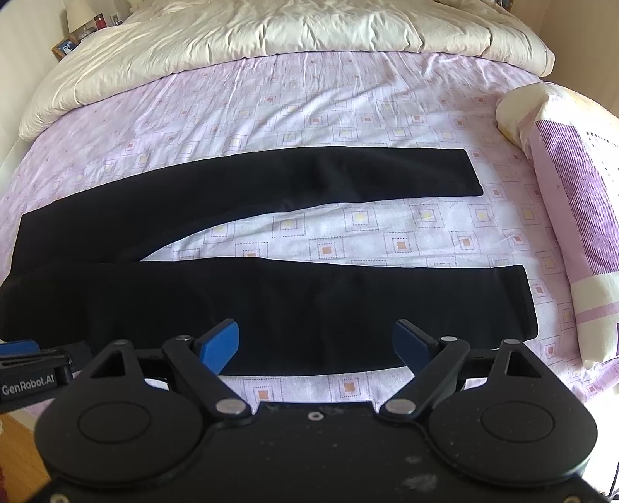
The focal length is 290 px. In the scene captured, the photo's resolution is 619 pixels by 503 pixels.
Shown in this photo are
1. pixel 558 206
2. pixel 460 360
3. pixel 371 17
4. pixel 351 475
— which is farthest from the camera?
pixel 371 17

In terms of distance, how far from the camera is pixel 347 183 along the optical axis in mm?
363

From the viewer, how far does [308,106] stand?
0.451 meters

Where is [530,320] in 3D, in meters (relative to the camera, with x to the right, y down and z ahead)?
(0.262, 0.077, 0.278)

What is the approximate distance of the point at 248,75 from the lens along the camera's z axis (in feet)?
1.682

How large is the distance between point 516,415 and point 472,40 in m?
0.913

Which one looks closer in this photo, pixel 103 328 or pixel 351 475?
pixel 351 475

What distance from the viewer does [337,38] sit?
0.524m

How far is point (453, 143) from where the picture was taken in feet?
1.350

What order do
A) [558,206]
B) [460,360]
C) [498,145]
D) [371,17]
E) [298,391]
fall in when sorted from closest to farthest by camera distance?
[460,360]
[298,391]
[558,206]
[498,145]
[371,17]

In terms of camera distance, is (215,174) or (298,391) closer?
(298,391)

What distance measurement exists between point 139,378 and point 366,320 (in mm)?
247

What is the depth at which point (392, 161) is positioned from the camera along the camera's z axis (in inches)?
14.92

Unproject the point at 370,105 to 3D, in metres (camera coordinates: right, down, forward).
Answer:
(0.093, -0.267, 0.453)

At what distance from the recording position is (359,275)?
12.07 inches

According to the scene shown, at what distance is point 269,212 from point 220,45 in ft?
1.563

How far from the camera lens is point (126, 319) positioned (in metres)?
0.278

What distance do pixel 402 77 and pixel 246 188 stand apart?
41.9 cm

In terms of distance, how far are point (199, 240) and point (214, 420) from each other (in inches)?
12.19

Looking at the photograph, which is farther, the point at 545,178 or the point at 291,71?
the point at 291,71

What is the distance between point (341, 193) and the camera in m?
0.359

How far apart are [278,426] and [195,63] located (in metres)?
0.727

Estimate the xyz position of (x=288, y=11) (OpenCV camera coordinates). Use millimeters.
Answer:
(-78, -661, 564)
